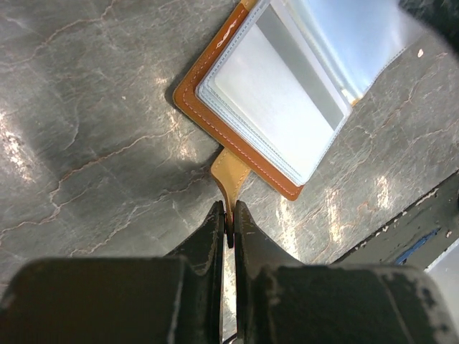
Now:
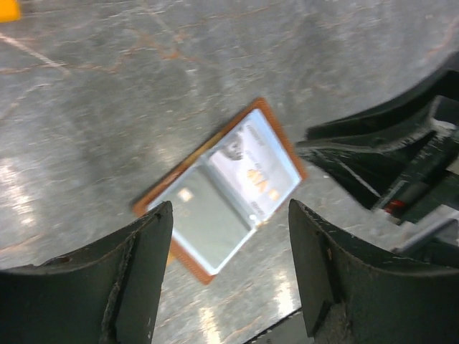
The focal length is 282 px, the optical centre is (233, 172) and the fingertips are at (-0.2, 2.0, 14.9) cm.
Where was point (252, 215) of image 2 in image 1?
[343, 89]
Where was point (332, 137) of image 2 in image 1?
out of view
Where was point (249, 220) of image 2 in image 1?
[342, 98]
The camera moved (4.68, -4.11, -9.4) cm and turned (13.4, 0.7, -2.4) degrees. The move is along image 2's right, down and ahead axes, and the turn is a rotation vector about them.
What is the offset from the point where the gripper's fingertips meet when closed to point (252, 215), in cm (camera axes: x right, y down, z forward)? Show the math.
In image 1: (343, 89)
Lens distortion: small
Corrected for the turn = (343, 89) rotated by (-13.4, -0.7, 2.4) degrees = (337, 162)
Disparity in x = 337 − 252 = 85 px
Pixels from centre = 337 − 233 = 104 px
Depth = (focal length × move right − pixels from centre × move ahead) ÷ disparity = (282 × 4.68 − 104 × (-9.4)) ÷ 85 = (1319.76 − (-977.6)) ÷ 85 = 2297.36 ÷ 85 = 27.0 cm
Right of the camera = (x − centre x) × depth ÷ focal length = (252 − 233) × 27.0 ÷ 282 = 1.8 cm
Down from the camera = (y − centre y) × depth ÷ focal length = (215 − 172) × 27.0 ÷ 282 = 4.1 cm
From the fingertips = (right, down, depth) − fingertips = (1.8, 4.1, 27.0) − (-0.2, 2.0, 14.9) = (2.0, 2.1, 12.1) cm
Between the fingers? no
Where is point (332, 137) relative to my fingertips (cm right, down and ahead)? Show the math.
In image 1: out of view, so can't triangulate
Depth by eye ≈ 22.3 cm
Right of the camera = (x − centre x) × depth ÷ focal length = (332 − 233) × 22.3 ÷ 282 = 7.8 cm
Down from the camera = (y − centre y) × depth ÷ focal length = (137 − 172) × 22.3 ÷ 282 = -2.8 cm
From the fingertips = (right, down, depth) − fingertips = (7.8, -2.8, 22.3) − (-0.2, 2.0, 14.9) = (8.0, -4.8, 7.4) cm
Between the fingers? no
